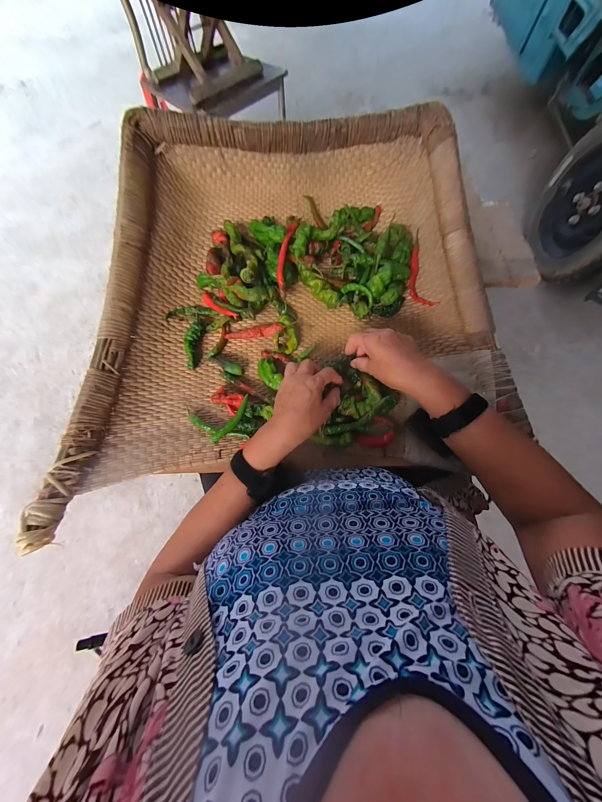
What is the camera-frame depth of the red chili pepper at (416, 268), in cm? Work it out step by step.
Edges: (416, 233), (436, 305)
Actual span across the view ~ 13.7 cm
Apparent span = sqrt((436 - 416)**2 + (305 - 233)**2) = 75 px
Focal length ~ 260 px
Distance from the camera = focal length * actual span / apparent span = 260 * 13.7 / 75 = 47.5 cm
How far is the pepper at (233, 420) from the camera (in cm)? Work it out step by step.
Edges: (248, 396), (212, 441)
Actual span across the view ~ 8.5 cm
Apparent span = sqrt((248 - 212)**2 + (441 - 396)**2) = 58 px
Distance from the camera = focal length * actual span / apparent span = 260 * 8.5 / 58 = 38.1 cm
